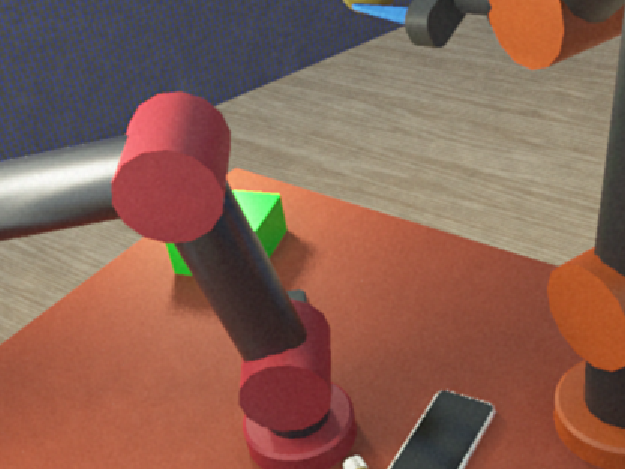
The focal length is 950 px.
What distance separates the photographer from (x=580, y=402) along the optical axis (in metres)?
0.950

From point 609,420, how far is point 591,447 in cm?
3.3

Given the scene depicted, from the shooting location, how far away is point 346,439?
0.974 m

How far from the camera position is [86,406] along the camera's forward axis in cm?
110.7

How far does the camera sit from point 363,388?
1.062 metres

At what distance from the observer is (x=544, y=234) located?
266.2cm

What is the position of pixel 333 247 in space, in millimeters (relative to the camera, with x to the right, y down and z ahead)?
(29, 18, 1289)

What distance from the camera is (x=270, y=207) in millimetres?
1282

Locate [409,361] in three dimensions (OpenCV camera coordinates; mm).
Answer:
(113, 147, 1086)

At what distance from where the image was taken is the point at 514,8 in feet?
2.896

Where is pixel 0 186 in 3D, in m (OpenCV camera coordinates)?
(-0.265, -0.040, 0.825)

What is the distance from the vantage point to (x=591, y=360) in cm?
86.6

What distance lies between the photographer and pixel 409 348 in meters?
1.105
